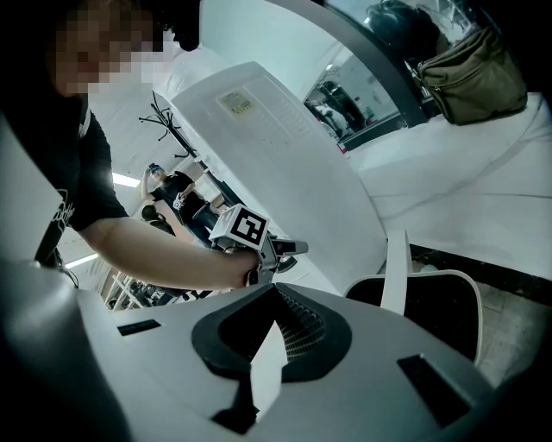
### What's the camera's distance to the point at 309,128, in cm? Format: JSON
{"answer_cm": 28.4}

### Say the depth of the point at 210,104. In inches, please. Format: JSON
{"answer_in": 8.4}

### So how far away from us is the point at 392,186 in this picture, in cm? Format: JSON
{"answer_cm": 26.7}

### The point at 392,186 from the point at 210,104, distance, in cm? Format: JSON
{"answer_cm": 48.2}

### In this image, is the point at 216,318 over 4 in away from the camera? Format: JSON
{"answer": false}

